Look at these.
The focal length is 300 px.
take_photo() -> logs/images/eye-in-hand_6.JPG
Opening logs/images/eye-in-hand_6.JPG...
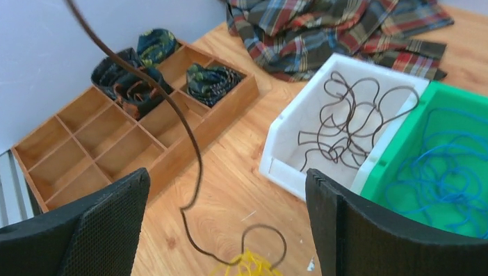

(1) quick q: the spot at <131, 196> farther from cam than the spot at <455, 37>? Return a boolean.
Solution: false
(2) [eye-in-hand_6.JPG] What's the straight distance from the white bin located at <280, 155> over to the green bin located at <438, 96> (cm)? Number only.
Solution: 18.7
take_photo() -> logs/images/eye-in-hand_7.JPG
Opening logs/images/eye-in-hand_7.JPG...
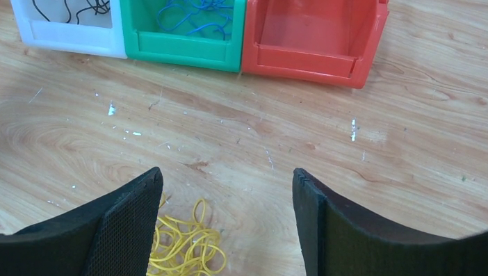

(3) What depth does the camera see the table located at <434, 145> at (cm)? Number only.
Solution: 29.0
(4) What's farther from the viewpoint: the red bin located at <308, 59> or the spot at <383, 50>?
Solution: spot at <383, 50>
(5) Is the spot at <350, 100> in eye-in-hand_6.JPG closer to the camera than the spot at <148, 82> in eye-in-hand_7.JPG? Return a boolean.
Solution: false
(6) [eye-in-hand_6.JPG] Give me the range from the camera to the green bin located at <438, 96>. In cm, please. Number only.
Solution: 32.6
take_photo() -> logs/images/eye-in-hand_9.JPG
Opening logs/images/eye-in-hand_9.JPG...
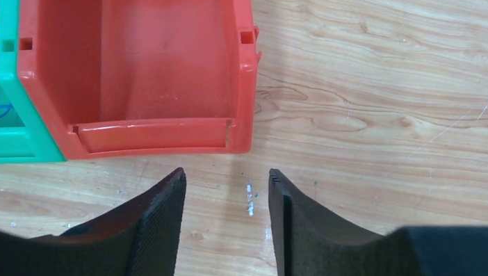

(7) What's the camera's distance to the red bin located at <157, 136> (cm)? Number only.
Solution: 18.6
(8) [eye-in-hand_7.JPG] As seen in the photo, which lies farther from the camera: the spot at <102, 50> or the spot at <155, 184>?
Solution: spot at <102, 50>
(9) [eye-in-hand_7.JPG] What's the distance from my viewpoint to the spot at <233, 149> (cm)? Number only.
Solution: 29.7
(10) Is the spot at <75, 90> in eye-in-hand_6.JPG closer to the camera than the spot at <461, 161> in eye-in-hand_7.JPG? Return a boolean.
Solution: false
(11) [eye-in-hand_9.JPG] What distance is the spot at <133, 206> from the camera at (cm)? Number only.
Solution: 9.4
